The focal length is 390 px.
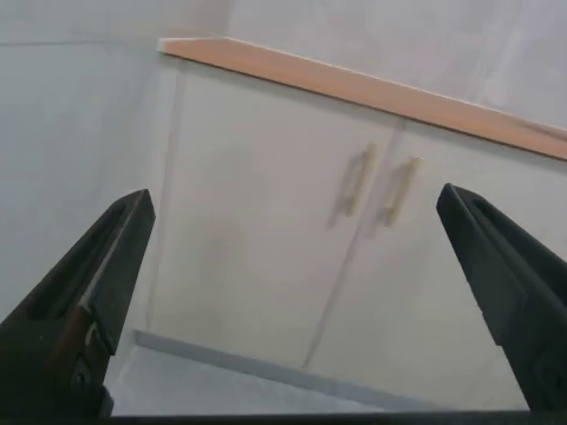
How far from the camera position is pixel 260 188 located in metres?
0.72

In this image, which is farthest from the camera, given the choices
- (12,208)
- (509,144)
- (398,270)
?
(398,270)

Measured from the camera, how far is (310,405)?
0.97 m

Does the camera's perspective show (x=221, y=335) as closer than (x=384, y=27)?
Yes

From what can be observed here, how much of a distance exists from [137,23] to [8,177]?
29.8 centimetres

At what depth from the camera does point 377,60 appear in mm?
1129

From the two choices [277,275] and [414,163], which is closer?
[414,163]

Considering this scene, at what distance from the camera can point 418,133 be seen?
66.3 centimetres

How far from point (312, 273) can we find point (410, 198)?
0.803ft

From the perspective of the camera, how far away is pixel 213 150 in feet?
2.28

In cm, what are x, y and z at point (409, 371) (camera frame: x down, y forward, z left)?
(37.6, 91.4, -29.7)

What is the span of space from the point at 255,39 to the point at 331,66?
233 mm

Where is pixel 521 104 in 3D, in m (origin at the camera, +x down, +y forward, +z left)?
(-0.321, 1.165, -0.707)

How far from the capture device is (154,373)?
3.037 ft

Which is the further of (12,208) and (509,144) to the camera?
(509,144)

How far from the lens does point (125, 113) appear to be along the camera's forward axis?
0.56 m

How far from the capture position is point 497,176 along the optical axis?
692mm

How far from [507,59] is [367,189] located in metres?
0.74

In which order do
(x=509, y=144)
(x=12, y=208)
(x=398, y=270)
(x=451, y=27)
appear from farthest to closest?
(x=451, y=27) > (x=398, y=270) > (x=509, y=144) > (x=12, y=208)

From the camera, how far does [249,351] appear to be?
2.977ft

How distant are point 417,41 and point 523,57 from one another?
30.4cm

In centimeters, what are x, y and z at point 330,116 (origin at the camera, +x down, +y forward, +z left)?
(-16.3, 65.8, -7.9)

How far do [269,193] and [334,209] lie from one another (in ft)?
0.42
